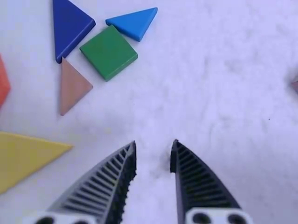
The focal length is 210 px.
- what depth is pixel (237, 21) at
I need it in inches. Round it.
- About 8 in.
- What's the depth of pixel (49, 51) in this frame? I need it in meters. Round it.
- It's 0.19 m away.
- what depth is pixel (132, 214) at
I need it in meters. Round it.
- Roughly 0.17 m from the viewpoint.
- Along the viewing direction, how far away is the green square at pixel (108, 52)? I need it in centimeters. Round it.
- It's 18 cm away.
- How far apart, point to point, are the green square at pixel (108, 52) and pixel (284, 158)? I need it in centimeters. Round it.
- Close to 17 cm.
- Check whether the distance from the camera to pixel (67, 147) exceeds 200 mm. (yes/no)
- no
